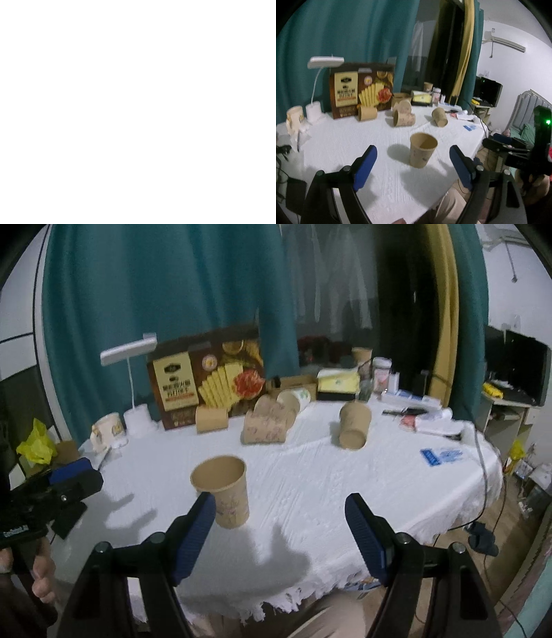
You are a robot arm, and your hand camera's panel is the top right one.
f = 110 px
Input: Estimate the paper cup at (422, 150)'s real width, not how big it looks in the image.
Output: 6.0cm
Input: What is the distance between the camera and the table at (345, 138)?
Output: 32.5cm
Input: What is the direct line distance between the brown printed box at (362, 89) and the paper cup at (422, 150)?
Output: 39.4cm
